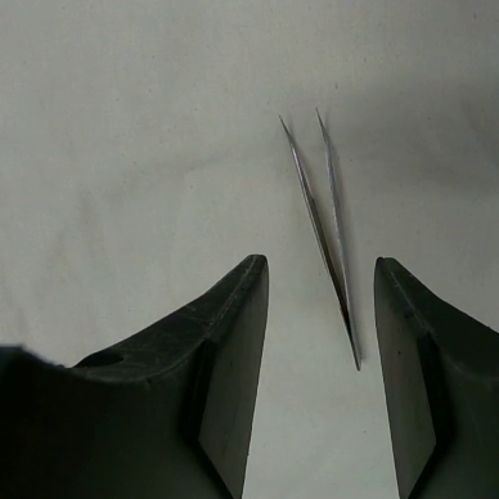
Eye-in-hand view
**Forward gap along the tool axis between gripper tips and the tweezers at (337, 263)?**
3.1 cm

